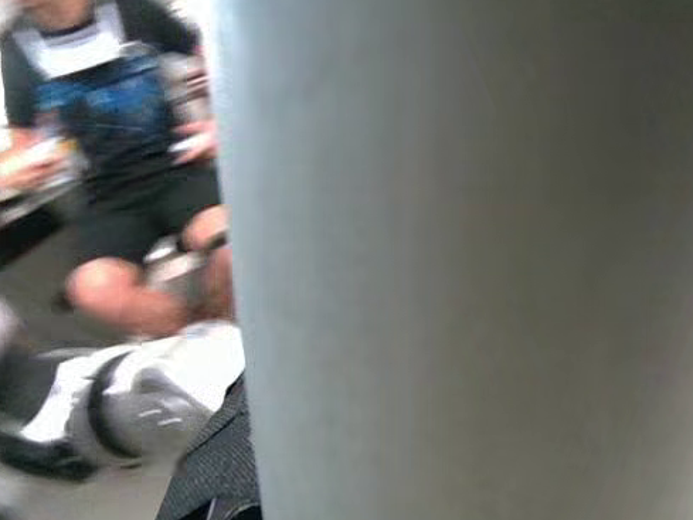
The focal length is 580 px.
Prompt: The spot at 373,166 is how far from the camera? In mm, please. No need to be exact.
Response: Around 45 mm.

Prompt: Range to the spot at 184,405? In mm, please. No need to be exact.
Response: I'd estimate 289 mm.

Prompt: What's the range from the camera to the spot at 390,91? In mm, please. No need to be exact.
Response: Its depth is about 43 mm.

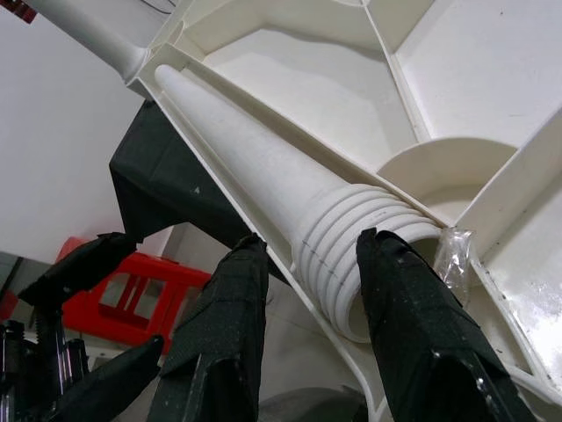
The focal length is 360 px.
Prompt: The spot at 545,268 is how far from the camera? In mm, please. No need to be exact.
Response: Around 103 mm.

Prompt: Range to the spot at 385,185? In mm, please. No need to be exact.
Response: I'd estimate 118 mm.

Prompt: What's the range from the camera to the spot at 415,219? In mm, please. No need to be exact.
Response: Its depth is about 103 mm.

